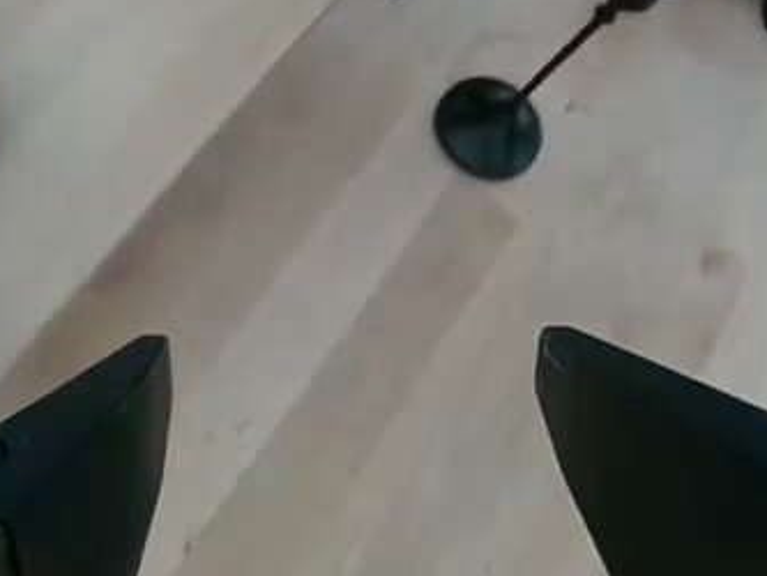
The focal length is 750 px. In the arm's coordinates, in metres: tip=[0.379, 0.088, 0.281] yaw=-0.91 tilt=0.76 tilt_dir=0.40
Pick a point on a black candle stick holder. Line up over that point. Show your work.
Black candle stick holder: at (487, 118)
Where the gripper would land: (165, 472)
Gap right in the picture ≈ 0.180 m
Gap up in the picture ≈ 0.206 m
Picture right, in the arm's axes = (cos(yaw), sin(yaw)) = (cos(-0.91), sin(-0.91)) = (0.614, -0.790)
Picture up, in the arm's axes = (-sin(yaw), cos(yaw)) = (0.790, 0.614)
Move = gap right × picture right + gap up × picture up = 0.180 × (0.614, -0.790) + 0.206 × (0.790, 0.614) = (0.273, -0.016) m
New position = tip + move = (0.379, 0.088) + (0.273, -0.016) = (0.652, 0.072) m
Distance to move = √(0.273² + (-0.016)²) = 0.273 m
Lined up already (within 0.02 m)? 0.273 ≥ 0.02, so no
